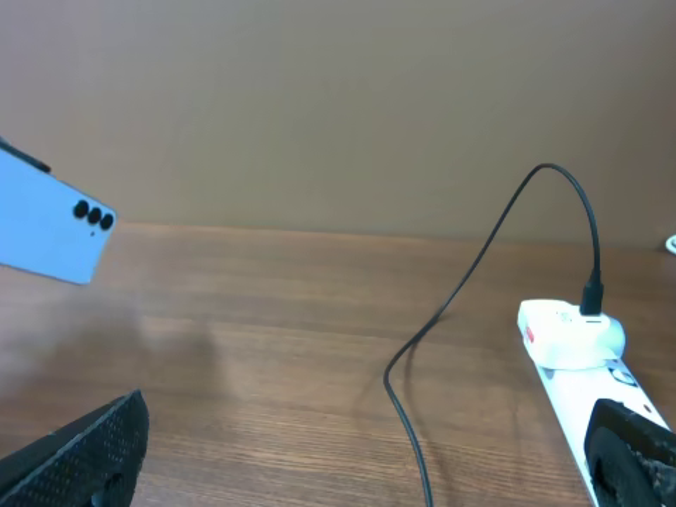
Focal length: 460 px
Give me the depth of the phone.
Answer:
Approx. 0.29 m.
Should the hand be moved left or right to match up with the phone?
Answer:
Left.
